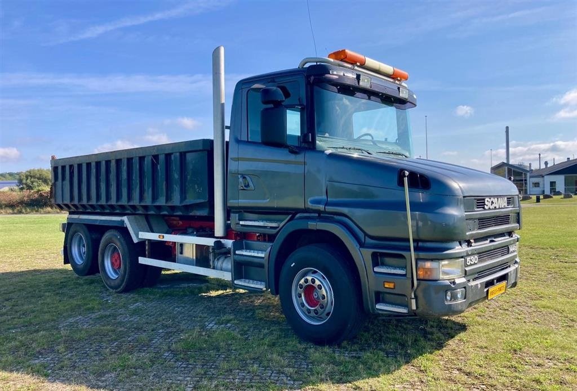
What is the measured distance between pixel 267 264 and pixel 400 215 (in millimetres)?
1809

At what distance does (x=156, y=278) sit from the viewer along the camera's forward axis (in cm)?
827

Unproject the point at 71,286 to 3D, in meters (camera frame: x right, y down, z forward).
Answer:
(-4.05, 1.69, 8.45)

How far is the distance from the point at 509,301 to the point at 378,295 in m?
3.27

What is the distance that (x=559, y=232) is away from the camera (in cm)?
1425

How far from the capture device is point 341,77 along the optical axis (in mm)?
5020

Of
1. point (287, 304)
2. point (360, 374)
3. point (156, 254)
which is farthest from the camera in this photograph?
point (156, 254)

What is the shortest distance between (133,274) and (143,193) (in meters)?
1.46

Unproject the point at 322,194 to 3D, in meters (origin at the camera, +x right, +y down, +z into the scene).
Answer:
(0.36, -0.01, 4.85)

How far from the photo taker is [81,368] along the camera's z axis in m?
4.44

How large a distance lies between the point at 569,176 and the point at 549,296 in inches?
2457

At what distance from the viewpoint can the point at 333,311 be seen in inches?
184

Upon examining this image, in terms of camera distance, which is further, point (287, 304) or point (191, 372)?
point (287, 304)

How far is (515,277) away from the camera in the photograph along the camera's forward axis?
17.0 ft

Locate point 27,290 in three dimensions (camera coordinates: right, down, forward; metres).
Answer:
(-4.66, 1.69, 8.09)

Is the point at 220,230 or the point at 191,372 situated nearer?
the point at 191,372

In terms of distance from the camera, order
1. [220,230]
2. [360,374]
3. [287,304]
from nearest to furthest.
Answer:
[360,374]
[287,304]
[220,230]

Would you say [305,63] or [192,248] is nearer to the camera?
[305,63]

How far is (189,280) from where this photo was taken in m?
8.82

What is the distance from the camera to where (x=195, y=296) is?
24.3 feet

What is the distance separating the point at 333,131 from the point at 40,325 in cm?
454

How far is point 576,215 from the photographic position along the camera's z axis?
68.5 feet

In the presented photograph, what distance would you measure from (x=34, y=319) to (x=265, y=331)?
330cm
